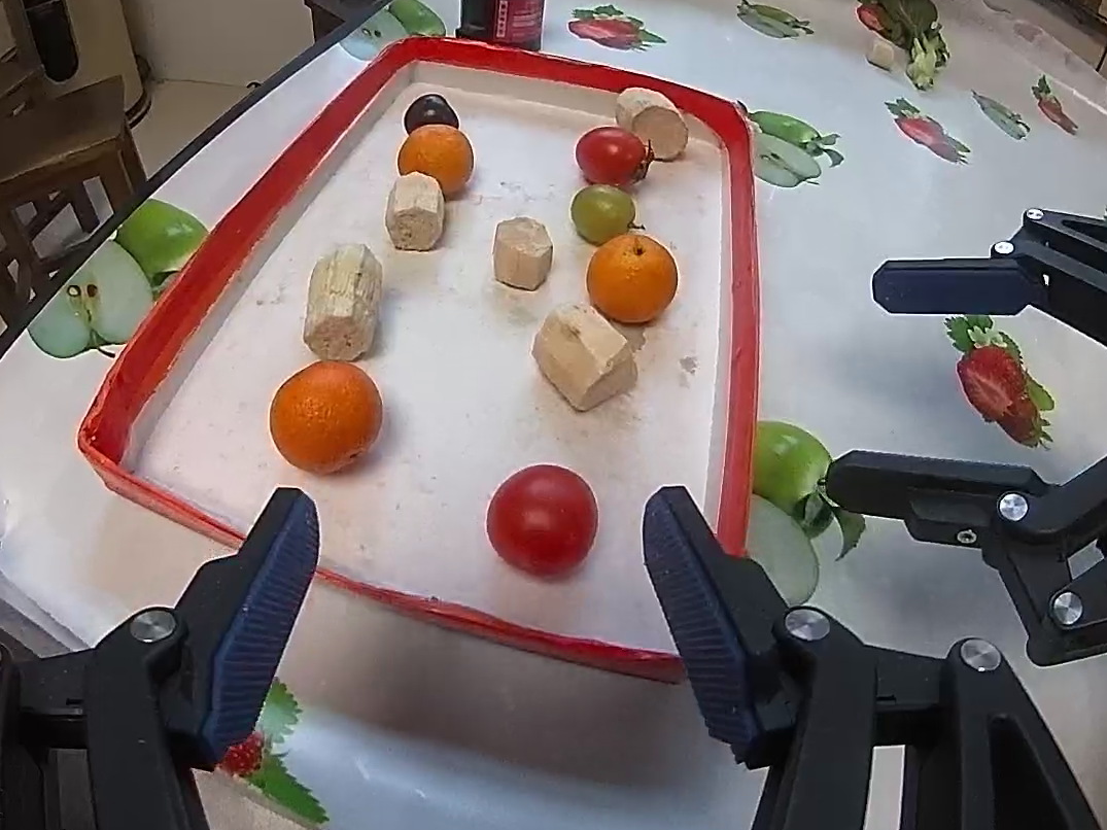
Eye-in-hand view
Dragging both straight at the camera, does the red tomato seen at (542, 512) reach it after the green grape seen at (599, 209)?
no

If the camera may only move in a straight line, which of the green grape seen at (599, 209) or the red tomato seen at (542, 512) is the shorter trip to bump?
the red tomato

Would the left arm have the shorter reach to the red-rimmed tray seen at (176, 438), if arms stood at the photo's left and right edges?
yes

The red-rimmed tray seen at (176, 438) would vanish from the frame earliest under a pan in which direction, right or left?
right

